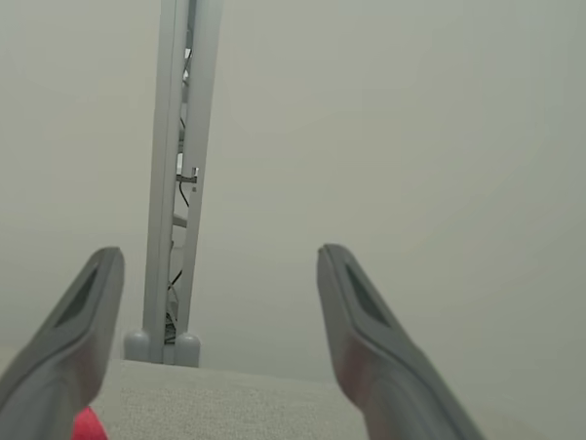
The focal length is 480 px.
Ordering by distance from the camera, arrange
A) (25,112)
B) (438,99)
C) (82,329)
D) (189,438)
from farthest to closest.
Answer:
(438,99), (25,112), (189,438), (82,329)

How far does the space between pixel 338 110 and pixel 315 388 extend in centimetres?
36.7

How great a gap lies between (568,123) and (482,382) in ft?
1.30

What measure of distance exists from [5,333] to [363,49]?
0.65 meters

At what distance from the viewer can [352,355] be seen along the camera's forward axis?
84mm

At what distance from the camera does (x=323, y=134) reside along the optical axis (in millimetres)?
660

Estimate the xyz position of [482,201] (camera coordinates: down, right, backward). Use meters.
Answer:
(-0.026, 0.255, -0.708)

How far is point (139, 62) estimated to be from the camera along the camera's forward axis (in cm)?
60.1

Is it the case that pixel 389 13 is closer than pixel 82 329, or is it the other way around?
pixel 82 329

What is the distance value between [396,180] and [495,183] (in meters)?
0.13

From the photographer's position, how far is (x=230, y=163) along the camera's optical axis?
0.66 meters

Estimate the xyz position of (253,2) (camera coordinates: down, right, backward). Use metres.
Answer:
(-0.276, -0.050, -0.605)

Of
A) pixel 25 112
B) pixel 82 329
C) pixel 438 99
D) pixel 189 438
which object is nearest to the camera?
pixel 82 329

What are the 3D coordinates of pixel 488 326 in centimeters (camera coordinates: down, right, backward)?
(15.7, 28.3, -76.3)

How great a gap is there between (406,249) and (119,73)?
1.524ft

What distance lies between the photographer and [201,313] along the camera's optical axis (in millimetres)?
717

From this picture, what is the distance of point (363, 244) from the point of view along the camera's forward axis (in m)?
0.70

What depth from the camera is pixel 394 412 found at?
0.231 feet

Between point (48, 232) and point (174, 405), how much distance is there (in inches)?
15.41

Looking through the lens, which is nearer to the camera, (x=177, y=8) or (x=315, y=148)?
(x=177, y=8)

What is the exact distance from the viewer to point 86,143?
0.62 m

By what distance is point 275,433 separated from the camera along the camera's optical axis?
1.185 feet

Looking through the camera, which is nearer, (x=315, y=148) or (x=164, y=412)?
(x=164, y=412)
